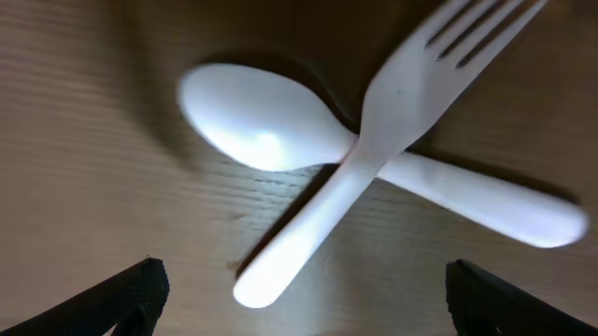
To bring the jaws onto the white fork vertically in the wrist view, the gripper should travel 0.05 m up.
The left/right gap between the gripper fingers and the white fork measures 0.04 m right.
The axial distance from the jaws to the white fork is 0.03 m.
